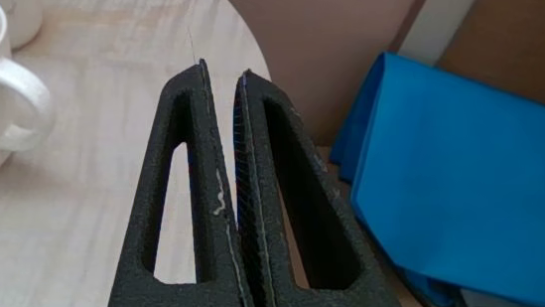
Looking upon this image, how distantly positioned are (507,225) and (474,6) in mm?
246

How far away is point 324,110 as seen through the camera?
924 mm

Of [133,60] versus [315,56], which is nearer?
[133,60]

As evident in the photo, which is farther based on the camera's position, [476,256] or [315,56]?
[315,56]

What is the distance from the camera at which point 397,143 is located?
2.279 ft

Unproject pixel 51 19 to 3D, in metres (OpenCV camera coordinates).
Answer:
(-0.183, -0.110, 0.503)

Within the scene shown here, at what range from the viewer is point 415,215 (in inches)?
27.23

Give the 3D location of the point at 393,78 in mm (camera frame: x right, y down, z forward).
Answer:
(127, -82, 715)

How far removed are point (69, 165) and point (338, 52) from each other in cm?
51.3

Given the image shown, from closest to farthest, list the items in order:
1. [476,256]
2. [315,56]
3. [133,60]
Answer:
1. [133,60]
2. [476,256]
3. [315,56]

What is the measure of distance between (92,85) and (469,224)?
429 mm

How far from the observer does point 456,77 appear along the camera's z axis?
2.495 ft

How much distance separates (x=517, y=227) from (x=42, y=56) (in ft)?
1.677

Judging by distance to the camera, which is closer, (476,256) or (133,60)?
(133,60)

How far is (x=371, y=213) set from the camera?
68.4 cm

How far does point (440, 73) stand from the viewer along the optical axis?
29.70 inches

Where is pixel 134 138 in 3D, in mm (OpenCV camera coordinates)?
(-94, -10, 425)

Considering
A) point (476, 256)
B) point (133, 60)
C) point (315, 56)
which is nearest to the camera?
point (133, 60)

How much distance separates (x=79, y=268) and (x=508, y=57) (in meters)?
0.588

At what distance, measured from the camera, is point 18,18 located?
44.6cm

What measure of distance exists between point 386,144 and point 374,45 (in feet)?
0.645

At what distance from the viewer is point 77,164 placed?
401mm

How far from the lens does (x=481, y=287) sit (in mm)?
693
